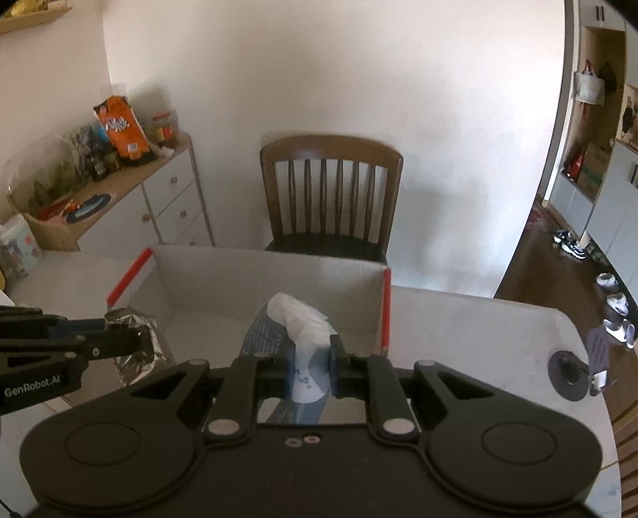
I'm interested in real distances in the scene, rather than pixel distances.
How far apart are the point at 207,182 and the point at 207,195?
0.188 feet

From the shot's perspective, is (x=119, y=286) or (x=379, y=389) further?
(x=119, y=286)

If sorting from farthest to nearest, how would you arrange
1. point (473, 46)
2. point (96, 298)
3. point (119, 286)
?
point (473, 46) → point (96, 298) → point (119, 286)

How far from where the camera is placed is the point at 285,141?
0.879 meters

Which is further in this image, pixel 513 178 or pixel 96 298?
pixel 513 178

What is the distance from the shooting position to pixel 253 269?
1.026 ft

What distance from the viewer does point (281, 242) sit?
106.5cm

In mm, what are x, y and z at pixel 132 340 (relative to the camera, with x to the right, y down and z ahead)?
(-128, 48, 179)

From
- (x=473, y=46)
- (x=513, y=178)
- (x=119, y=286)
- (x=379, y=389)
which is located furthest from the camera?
(x=513, y=178)

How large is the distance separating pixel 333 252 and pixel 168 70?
89.7cm

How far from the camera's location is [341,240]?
41.71 inches

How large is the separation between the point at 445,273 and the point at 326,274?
1.049 metres

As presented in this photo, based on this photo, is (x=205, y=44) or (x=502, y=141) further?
(x=502, y=141)

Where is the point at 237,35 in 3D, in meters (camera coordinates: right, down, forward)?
(-0.235, -0.738, 0.685)

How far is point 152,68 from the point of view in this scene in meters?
0.762

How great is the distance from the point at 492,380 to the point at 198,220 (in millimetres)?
1097

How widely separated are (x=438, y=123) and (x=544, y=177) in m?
2.283

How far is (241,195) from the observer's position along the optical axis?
43.07 inches

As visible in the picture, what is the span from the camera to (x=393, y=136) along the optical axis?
2.809 ft

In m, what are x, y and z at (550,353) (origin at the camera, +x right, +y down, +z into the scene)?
(0.331, 0.113, 0.304)

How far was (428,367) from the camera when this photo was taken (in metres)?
0.085

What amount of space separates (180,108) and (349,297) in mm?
975

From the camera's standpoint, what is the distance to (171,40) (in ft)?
2.259
